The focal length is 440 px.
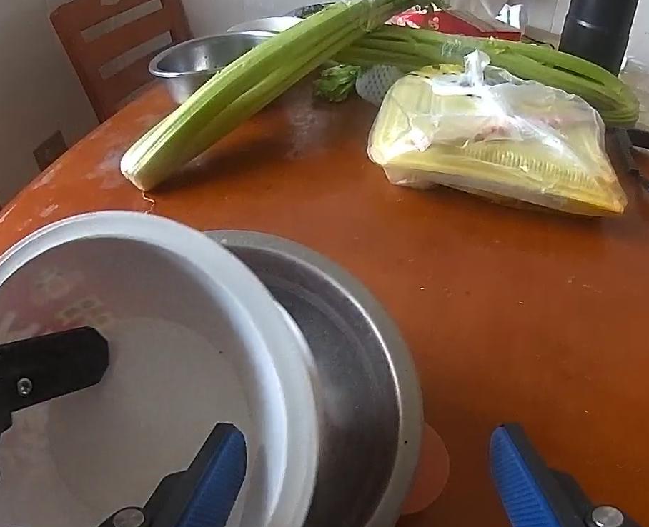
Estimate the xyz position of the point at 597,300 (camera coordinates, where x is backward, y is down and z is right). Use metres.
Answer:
(-0.262, 0.021, 0.189)

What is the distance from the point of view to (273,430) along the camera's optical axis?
0.098 meters

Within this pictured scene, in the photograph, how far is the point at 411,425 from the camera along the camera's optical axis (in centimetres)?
13.6

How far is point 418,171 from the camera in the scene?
320 millimetres

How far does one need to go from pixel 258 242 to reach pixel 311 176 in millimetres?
204

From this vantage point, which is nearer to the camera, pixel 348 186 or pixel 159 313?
pixel 159 313

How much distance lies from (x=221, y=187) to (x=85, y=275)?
25.8 centimetres

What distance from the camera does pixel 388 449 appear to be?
0.133m

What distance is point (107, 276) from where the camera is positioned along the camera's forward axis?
118 millimetres

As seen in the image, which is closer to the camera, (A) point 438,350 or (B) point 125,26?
(A) point 438,350

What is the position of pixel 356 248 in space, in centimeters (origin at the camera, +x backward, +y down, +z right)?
(-30.2, -1.0, 2.2)

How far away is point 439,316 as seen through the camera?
258 millimetres

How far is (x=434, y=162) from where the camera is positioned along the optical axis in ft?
1.016

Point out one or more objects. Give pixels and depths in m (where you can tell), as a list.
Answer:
- white bowl [148, 373]: 0.127 m
- grey bowl [355, 388]

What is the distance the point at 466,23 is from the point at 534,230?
34.9cm

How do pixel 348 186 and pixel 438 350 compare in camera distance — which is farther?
pixel 348 186

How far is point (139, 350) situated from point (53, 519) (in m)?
0.062

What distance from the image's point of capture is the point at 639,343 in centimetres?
23.4
